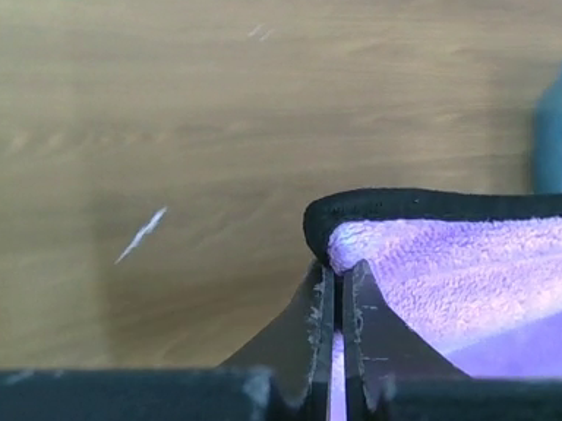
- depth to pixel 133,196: 43 centimetres
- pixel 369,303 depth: 11 centimetres
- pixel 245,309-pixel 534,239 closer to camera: pixel 534,239
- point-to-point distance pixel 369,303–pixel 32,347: 33 centimetres
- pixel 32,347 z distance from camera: 38 centimetres
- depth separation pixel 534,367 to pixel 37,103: 21 centimetres
